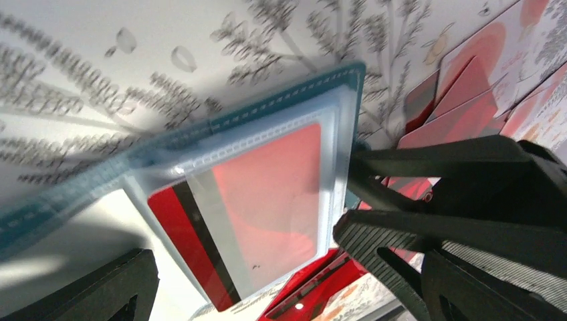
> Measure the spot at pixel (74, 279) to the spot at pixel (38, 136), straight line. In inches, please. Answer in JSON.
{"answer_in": 2.0}
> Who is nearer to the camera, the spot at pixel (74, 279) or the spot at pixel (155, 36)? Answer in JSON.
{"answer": "spot at pixel (155, 36)"}
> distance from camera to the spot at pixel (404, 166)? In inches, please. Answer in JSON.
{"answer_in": 4.9}
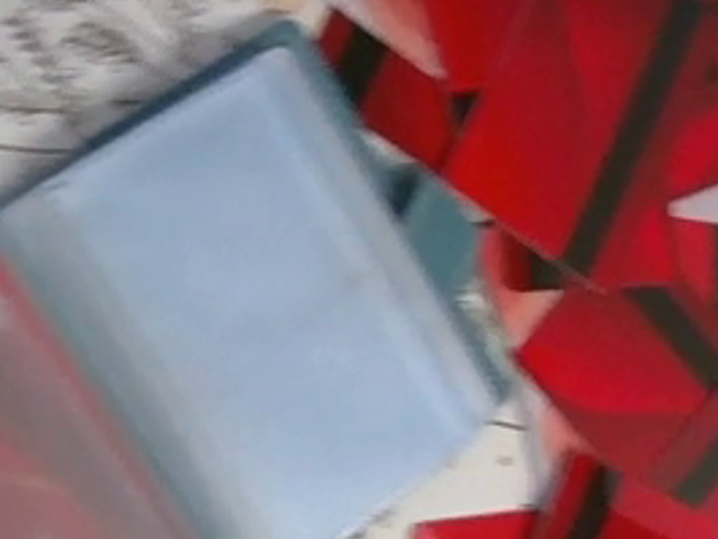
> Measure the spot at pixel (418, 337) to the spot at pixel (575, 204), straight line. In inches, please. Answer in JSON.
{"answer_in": 2.5}
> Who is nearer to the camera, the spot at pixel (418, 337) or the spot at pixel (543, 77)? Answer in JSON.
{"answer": "spot at pixel (418, 337)"}
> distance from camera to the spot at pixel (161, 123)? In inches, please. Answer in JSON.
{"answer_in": 9.3}
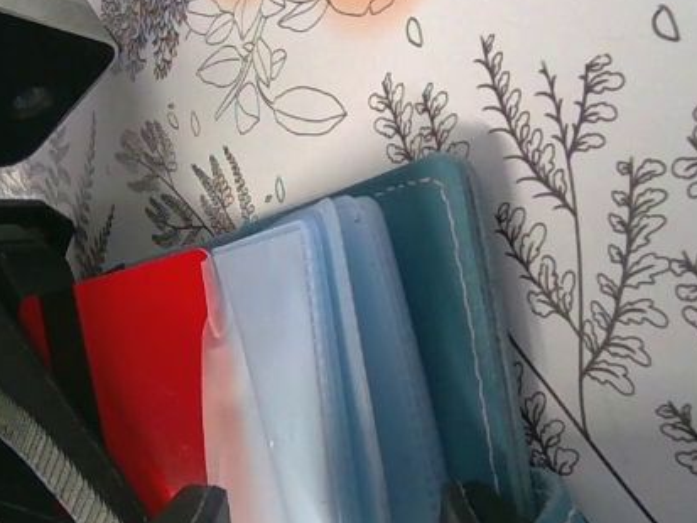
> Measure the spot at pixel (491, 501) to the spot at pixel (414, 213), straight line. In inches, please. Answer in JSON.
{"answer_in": 1.5}
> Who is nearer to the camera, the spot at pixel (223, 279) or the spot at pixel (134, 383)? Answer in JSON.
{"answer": "spot at pixel (223, 279)"}
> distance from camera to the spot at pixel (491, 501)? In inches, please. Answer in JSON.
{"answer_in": 3.3}
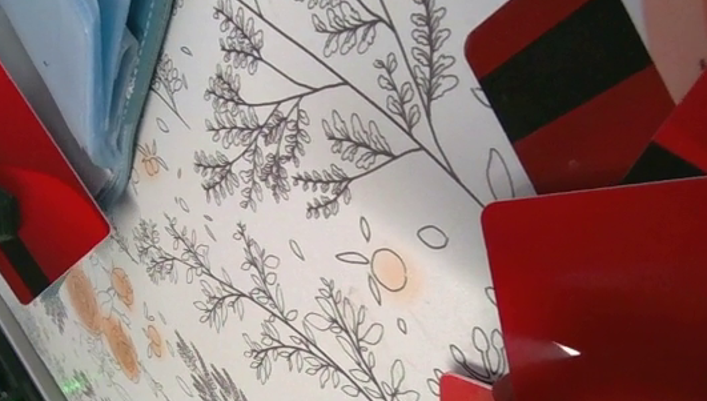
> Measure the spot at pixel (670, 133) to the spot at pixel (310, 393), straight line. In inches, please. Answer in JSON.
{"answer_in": 4.0}
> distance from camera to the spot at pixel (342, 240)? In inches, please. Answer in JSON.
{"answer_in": 4.8}
